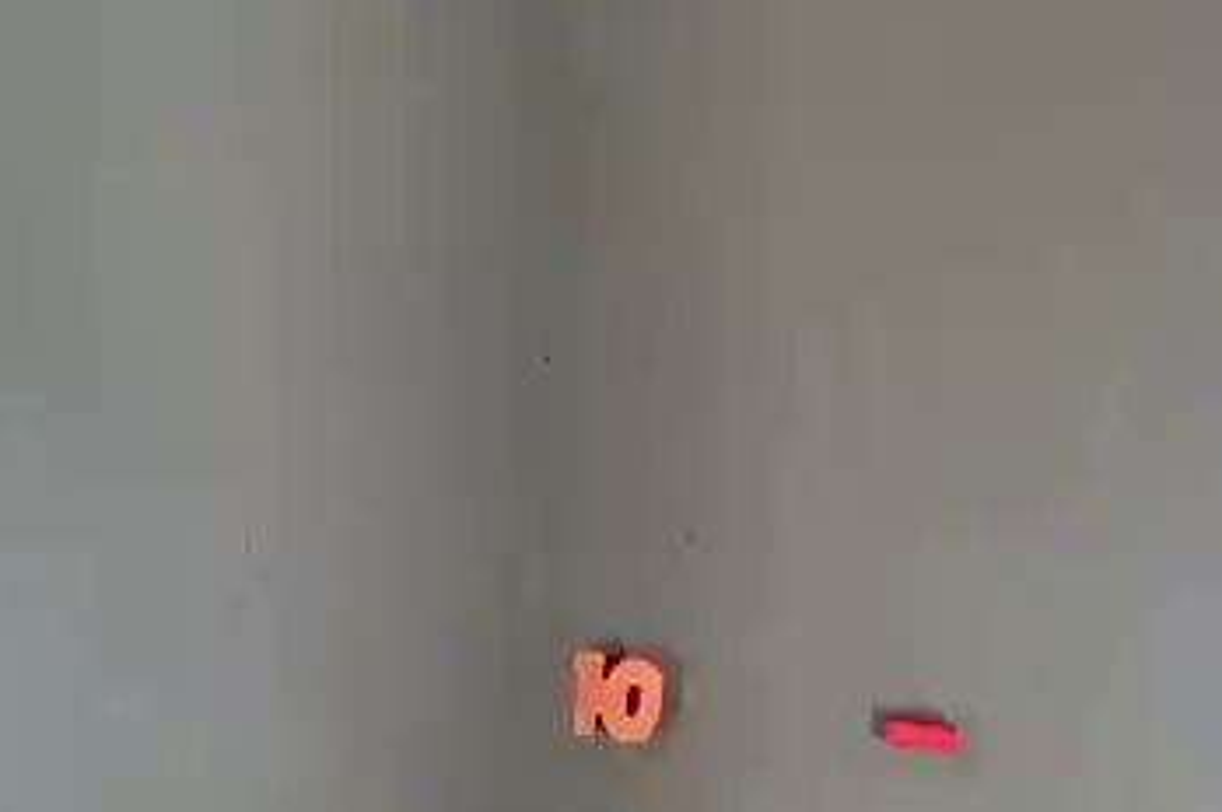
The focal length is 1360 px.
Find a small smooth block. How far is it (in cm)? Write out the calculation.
Position in the image: (614, 687)
Edge pixels: (577, 696), (664, 701)
Apparent size = √((664 - 577)² + (701 - 696)²) = 87 px
Actual size ≈ 3.9 cm
Depth = focal length · actual size / apparent size = 1360 · 3.9 / 87 = 61.0 cm
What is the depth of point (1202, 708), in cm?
60.4
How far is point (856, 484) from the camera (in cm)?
59.9
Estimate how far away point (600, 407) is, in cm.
59.6
